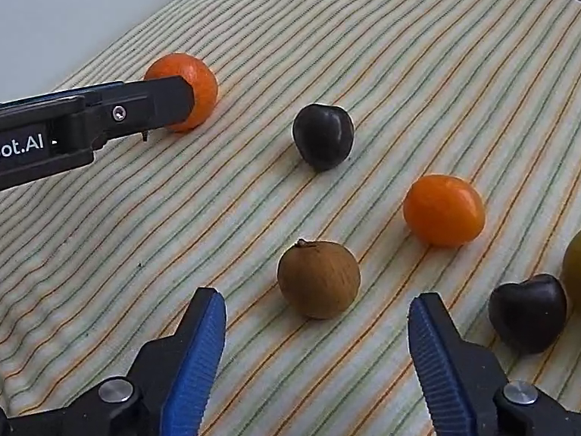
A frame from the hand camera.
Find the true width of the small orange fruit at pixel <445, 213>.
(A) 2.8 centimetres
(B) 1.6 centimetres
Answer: (A)
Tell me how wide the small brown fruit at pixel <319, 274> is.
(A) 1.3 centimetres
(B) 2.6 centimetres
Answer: (B)
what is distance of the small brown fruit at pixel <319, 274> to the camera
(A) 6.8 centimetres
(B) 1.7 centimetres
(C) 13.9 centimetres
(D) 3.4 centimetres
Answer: (C)
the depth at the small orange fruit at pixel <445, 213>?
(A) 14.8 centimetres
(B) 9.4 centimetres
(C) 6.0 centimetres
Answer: (A)
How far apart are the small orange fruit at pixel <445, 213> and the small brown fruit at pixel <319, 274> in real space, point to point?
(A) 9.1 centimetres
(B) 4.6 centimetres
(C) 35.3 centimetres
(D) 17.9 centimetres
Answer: (B)
